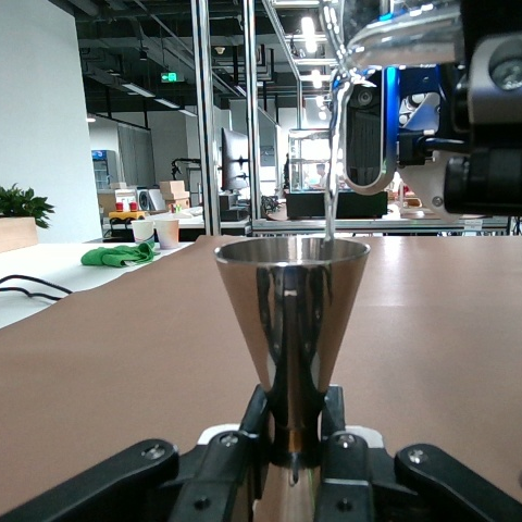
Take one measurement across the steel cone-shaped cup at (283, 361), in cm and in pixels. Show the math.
Actual size: about 7.7 cm
Edges: (275, 463), (293, 238)
Apparent size = sqrt((293 - 275)^2 + (463 - 238)^2) = 226 px
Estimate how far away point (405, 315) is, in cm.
58.6
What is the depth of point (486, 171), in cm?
18.7
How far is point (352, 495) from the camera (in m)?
0.089
